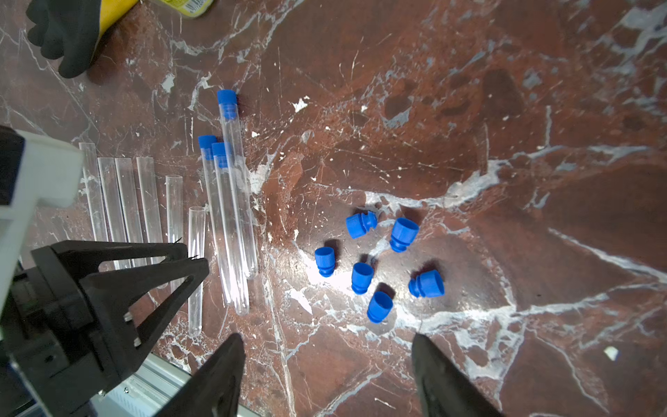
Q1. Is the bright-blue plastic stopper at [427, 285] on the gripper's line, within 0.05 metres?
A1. No.

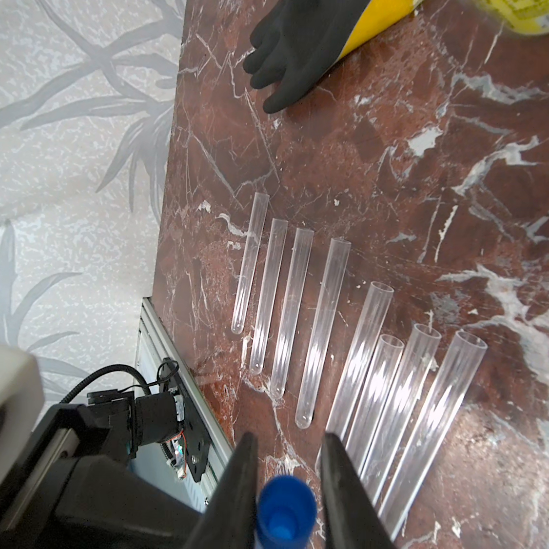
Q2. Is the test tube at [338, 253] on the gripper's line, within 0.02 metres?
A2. No.

